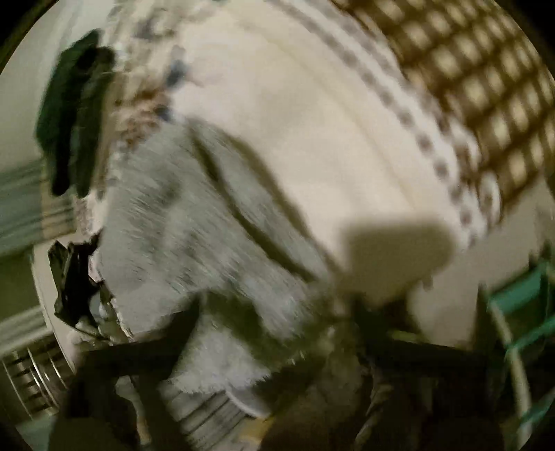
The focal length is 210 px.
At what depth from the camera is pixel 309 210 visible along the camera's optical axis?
167 mm

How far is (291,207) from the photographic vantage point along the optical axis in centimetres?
17.3

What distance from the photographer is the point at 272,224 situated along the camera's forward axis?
0.17m

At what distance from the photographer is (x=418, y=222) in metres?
0.13

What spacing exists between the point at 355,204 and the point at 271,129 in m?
0.09

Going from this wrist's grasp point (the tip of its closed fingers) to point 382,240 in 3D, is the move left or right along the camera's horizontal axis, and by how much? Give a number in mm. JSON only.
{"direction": "right", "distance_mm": 78}

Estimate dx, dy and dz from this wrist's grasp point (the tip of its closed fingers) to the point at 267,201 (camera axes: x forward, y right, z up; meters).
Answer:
(0.037, -0.008, 0.063)

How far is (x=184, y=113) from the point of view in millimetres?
192

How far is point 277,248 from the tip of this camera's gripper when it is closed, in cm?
4.4

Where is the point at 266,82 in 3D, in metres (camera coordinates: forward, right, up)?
(0.139, -0.008, 0.122)

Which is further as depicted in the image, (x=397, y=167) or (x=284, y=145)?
(x=284, y=145)

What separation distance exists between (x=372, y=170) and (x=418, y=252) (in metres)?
0.07

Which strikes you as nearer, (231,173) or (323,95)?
(323,95)

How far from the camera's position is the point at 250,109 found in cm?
15.5

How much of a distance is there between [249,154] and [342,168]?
0.08 m

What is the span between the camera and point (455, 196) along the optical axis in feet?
0.36

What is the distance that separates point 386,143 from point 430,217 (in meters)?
0.06

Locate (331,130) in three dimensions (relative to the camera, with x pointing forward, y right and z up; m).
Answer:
(0.137, 0.040, 0.075)

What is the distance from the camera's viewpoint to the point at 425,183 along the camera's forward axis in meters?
0.12

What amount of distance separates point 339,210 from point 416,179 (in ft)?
0.21

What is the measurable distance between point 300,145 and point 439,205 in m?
0.11

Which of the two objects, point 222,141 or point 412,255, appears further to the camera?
point 222,141

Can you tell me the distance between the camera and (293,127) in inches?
5.80

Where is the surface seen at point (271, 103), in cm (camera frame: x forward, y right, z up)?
(14.5, -0.4, 10.4)
